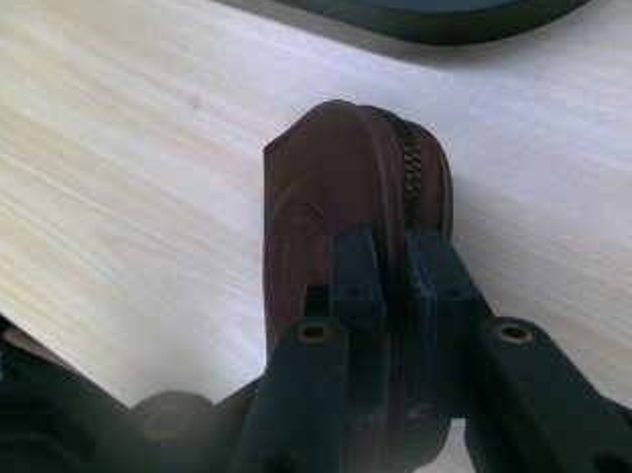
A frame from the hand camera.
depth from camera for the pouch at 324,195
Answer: 147 mm
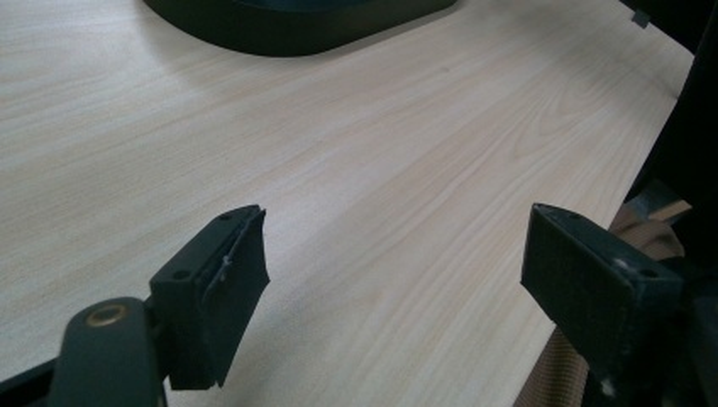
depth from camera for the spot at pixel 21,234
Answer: 129 mm
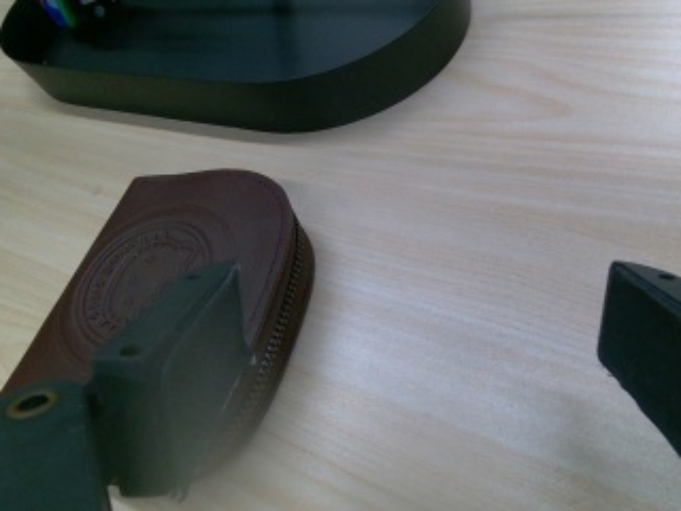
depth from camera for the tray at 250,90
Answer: 202 mm
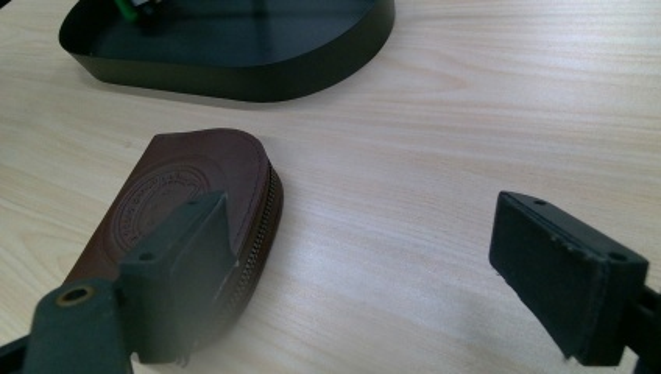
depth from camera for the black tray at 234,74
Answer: 204 mm
